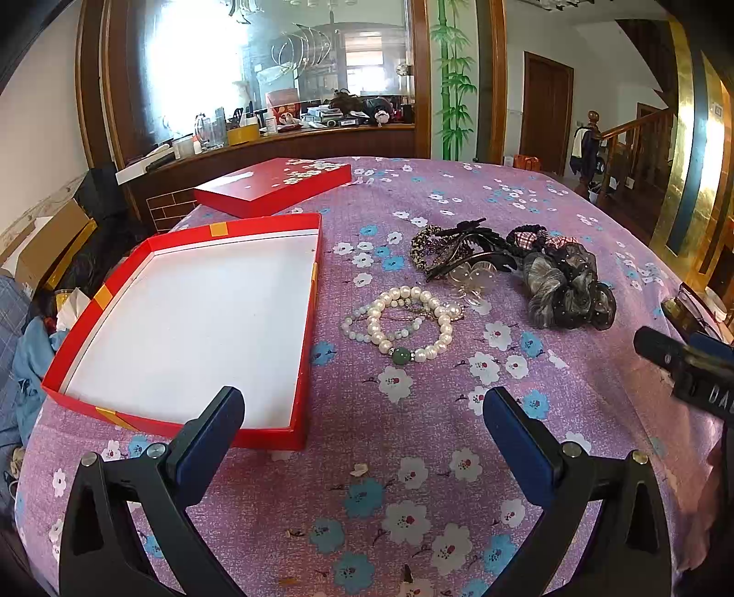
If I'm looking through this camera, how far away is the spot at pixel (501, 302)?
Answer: 23.3 centimetres.
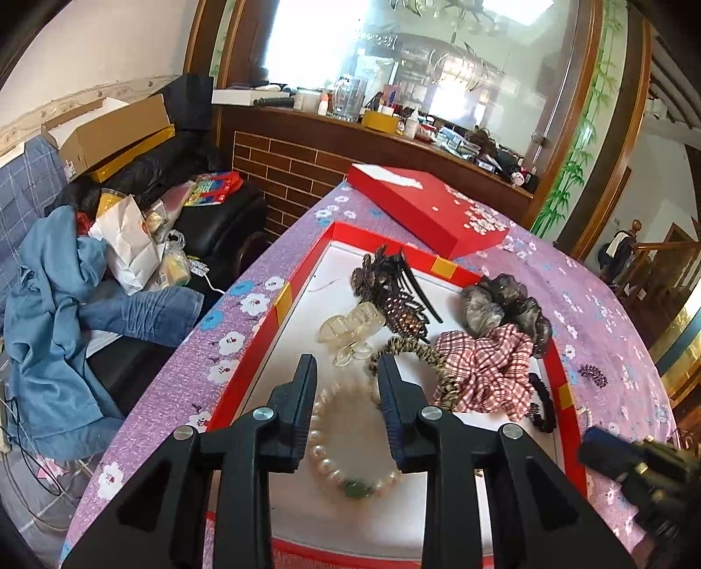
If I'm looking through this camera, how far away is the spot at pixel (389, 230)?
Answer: 36.6 centimetres.
